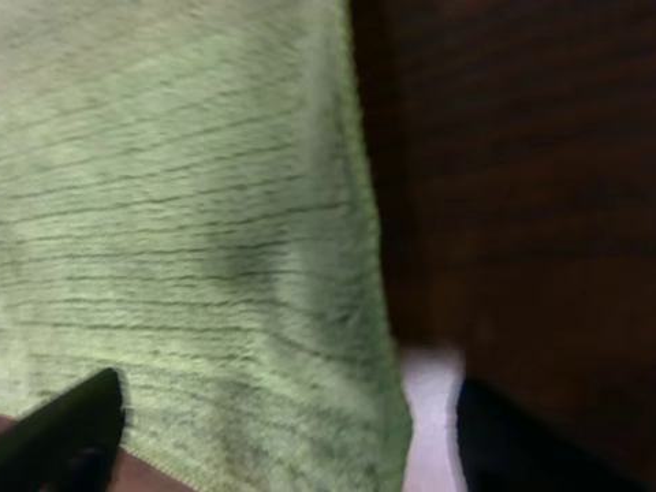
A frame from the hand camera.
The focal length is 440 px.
[request] Estimate the distance between the camera and the spot at x=29, y=198.
Options: 313 mm | 143 mm
[reply] 143 mm
[request] Is the spot at x=182, y=145 further back in the scene than the spot at x=100, y=444?
Options: No | Yes
[reply] Yes
[request] From the camera, how far is the spot at x=238, y=123?
Options: 169 mm | 42 mm | 106 mm | 66 mm
[reply] 106 mm
[request] Estimate how far the spot at x=182, y=145 lies from the spot at x=29, y=198 in the physical scene.
Options: 72 mm | 27 mm | 116 mm | 44 mm
[reply] 72 mm
[request] Tell me the distance between the spot at x=234, y=145 and the spot at x=100, y=444.
Options: 71 mm | 39 mm
[reply] 71 mm
[request] Could you estimate how far the spot at x=119, y=432 is from the camera?
Options: 44 mm | 382 mm | 187 mm | 91 mm
[reply] 91 mm
[request] From the camera, how far is the spot at x=234, y=145?
Options: 108 mm | 190 mm | 61 mm | 334 mm
[reply] 108 mm
